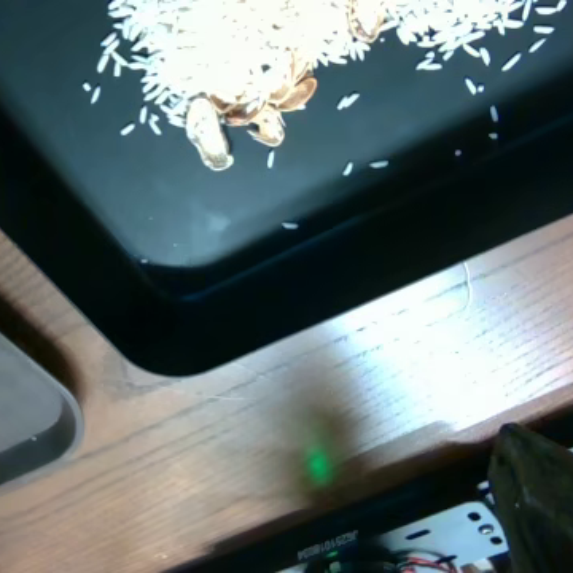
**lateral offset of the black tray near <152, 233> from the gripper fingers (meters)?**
left 0.03 meters

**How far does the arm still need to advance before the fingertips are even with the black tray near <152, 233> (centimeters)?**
14 centimeters

